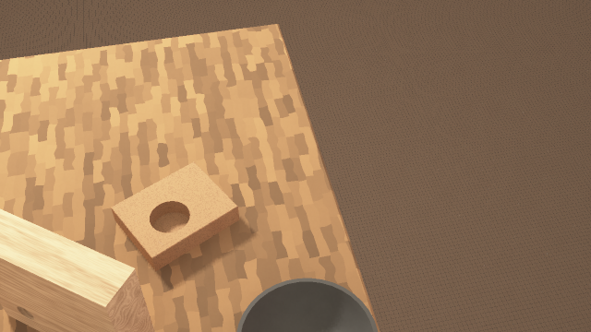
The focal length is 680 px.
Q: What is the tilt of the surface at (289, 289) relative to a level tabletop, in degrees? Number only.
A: 67
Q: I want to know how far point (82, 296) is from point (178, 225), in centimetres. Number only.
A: 15.4
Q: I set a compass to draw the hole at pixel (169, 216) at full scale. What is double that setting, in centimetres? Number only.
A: 3.2
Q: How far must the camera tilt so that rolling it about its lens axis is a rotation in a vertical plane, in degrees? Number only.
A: 47
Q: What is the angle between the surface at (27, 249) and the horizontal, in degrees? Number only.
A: 0
